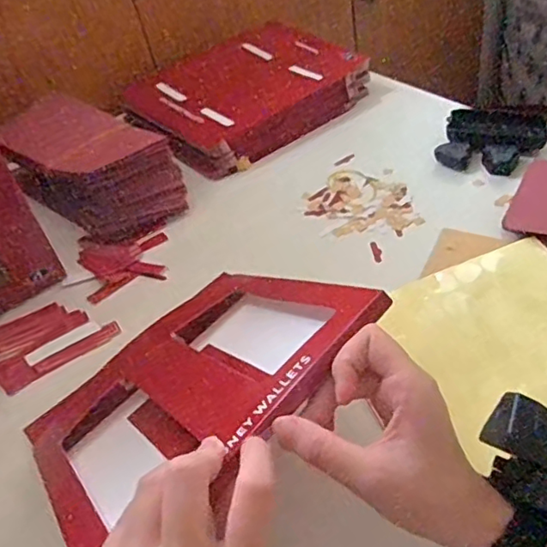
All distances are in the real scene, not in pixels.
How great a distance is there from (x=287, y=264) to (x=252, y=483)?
0.33 metres

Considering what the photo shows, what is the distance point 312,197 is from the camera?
61.8 centimetres

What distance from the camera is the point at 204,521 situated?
222 millimetres

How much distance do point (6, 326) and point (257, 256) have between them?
0.22 meters

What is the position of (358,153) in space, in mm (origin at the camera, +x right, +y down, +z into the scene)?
(102, -136, 669)

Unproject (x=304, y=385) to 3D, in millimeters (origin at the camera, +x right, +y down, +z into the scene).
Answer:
(16, 56, 279)

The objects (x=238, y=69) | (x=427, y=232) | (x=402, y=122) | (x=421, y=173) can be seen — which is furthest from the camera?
(x=238, y=69)

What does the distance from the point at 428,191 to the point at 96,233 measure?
1.119 feet

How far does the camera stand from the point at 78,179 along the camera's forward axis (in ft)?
2.06

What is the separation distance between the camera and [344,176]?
0.64m

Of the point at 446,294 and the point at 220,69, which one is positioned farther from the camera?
the point at 220,69

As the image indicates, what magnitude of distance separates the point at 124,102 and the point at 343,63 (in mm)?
273

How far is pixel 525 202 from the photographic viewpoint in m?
0.55

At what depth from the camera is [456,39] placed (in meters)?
1.43

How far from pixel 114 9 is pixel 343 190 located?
374mm

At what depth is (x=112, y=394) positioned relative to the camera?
1.296 feet

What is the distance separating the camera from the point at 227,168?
66.1 centimetres

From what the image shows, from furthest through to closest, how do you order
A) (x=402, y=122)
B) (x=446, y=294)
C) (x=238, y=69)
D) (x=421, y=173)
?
1. (x=238, y=69)
2. (x=402, y=122)
3. (x=421, y=173)
4. (x=446, y=294)

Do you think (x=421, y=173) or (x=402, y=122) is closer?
(x=421, y=173)

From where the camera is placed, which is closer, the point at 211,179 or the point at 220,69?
the point at 211,179

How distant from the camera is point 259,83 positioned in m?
0.74

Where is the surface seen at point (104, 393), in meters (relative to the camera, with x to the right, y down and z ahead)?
(-0.111, 0.083, 0.401)

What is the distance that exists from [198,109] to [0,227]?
273mm
